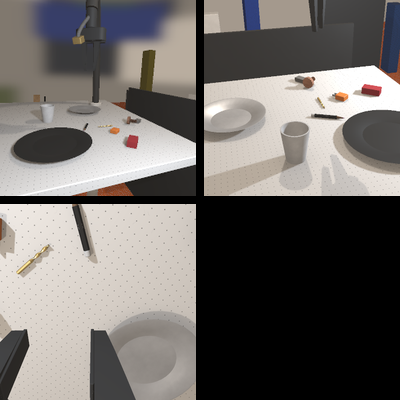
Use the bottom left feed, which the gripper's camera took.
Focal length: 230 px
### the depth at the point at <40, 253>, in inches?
13.5 inches.

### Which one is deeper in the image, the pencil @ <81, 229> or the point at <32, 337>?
The point at <32, 337>.

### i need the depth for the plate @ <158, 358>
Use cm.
42.9 centimeters.

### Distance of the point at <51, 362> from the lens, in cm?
43.5 centimeters.

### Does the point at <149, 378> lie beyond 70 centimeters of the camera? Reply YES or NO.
NO.

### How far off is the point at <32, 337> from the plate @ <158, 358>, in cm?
23.5 centimeters.

